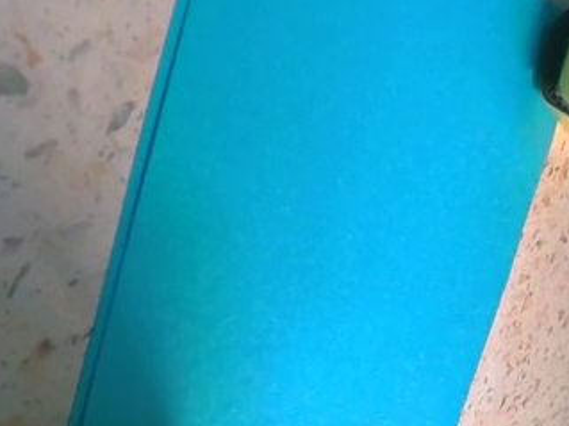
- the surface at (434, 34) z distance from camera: 0.10 metres
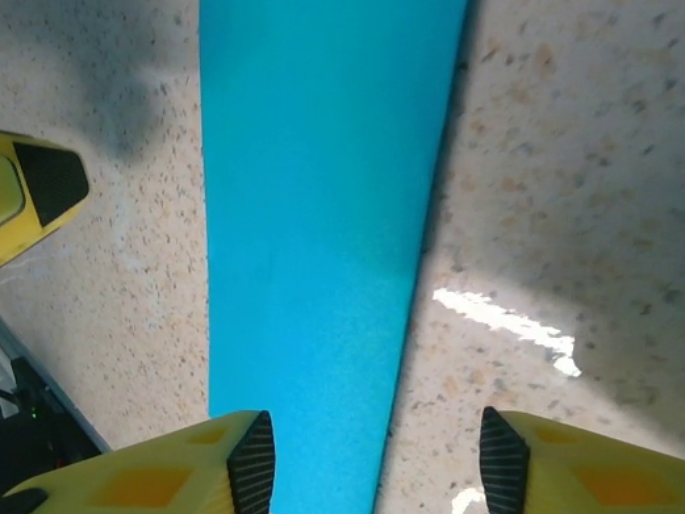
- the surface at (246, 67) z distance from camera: 0.15 metres
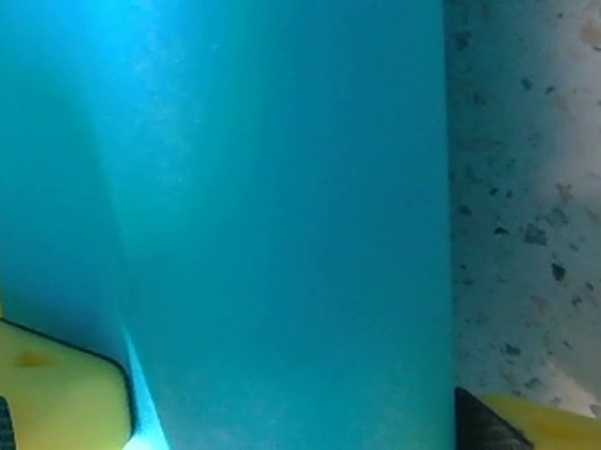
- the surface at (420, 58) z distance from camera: 0.08 metres
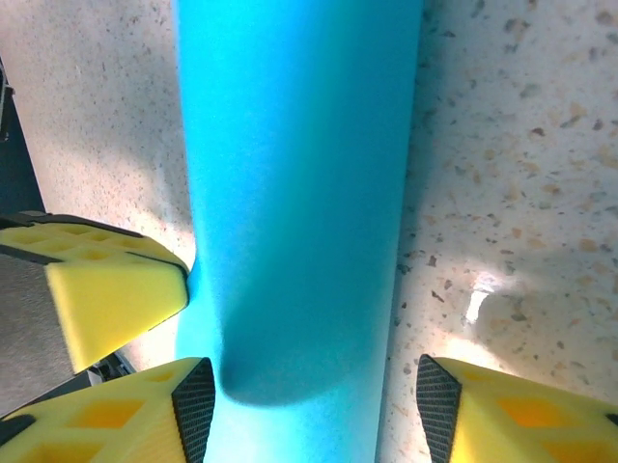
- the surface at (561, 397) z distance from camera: 0.07 metres
